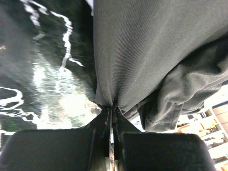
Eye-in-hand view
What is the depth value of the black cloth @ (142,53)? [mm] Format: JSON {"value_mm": 80}
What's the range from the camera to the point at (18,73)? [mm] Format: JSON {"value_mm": 69}
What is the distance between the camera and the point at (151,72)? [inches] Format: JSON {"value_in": 4.3}
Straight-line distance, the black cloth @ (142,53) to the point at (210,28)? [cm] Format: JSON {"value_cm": 4.5}
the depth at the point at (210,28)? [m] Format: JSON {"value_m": 0.083}
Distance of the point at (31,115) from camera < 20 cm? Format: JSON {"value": true}
